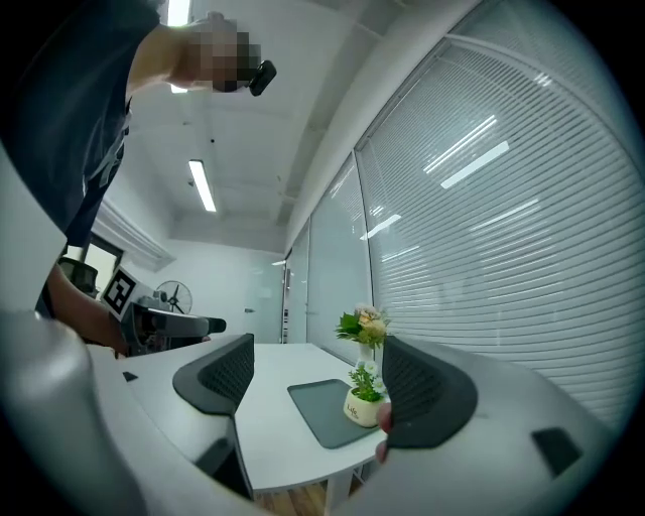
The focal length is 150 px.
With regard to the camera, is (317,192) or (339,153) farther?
(317,192)

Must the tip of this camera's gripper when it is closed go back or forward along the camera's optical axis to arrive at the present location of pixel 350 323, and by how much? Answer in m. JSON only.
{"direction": "forward", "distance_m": 0.426}

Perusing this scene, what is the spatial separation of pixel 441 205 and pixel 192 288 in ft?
12.73

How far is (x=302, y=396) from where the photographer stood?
1.339 feet

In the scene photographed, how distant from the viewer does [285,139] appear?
1.84 m

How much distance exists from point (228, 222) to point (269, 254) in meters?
1.30

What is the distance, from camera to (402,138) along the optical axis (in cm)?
61.7

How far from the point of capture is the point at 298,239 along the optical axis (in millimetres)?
2419

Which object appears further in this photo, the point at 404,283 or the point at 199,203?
the point at 199,203

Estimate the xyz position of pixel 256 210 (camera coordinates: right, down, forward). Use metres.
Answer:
(-1.546, -1.164, 3.263)

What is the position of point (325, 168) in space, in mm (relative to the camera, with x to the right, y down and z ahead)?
(20, -1084, 1641)

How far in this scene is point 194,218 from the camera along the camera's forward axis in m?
2.93

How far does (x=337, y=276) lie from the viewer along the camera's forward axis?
111.0 centimetres

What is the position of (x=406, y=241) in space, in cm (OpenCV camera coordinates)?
(34.9, -8.0, 59.0)

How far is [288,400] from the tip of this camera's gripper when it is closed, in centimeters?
49.2

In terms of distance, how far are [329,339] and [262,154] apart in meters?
2.66

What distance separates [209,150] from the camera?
5.827ft

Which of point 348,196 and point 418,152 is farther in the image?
point 348,196

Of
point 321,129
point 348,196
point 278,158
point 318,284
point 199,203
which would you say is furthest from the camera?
point 199,203

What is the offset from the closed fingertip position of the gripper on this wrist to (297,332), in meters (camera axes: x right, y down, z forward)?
(-0.323, 0.876, 1.744)

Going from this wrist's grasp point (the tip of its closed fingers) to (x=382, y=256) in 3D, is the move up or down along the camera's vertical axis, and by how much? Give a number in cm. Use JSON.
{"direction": "up", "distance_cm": 7.2}

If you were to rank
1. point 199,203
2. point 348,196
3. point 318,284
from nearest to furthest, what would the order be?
point 348,196 < point 318,284 < point 199,203

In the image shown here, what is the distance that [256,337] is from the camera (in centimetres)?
284.1

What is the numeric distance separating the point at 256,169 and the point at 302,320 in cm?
252.4

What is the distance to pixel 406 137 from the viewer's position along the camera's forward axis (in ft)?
1.93

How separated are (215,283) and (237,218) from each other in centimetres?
163.8

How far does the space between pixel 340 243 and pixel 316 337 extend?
2.829 feet
